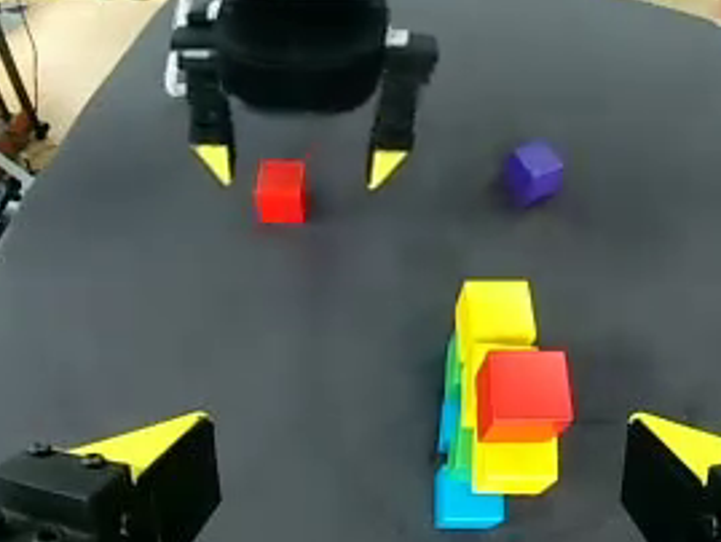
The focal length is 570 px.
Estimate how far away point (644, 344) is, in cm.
34.9
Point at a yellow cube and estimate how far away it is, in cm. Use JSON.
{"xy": [505, 465], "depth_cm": 21.4}
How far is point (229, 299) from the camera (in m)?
0.335
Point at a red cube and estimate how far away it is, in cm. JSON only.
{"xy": [521, 379], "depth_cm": 20.4}
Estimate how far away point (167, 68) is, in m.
0.428
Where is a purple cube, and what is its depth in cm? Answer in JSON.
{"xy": [534, 170], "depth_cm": 39.5}
